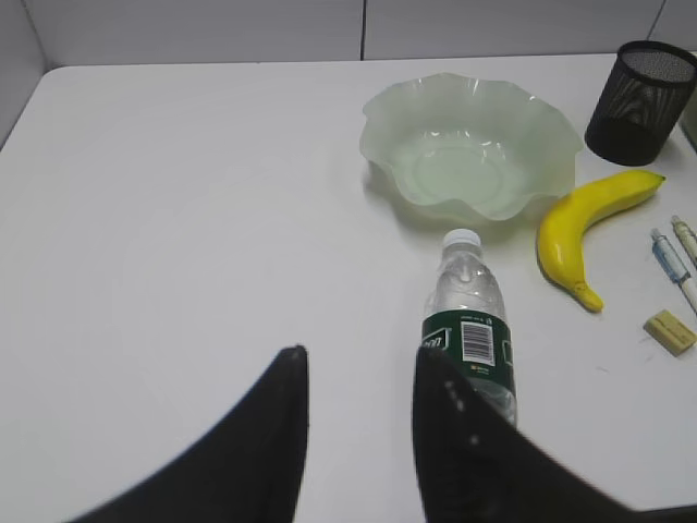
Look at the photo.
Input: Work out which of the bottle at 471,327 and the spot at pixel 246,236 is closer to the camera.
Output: The bottle at 471,327.
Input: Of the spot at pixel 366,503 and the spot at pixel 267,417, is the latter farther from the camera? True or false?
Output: False.
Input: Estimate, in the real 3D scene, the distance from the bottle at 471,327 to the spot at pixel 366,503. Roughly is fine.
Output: 13 cm.
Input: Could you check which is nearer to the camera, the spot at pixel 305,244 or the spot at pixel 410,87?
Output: The spot at pixel 305,244.
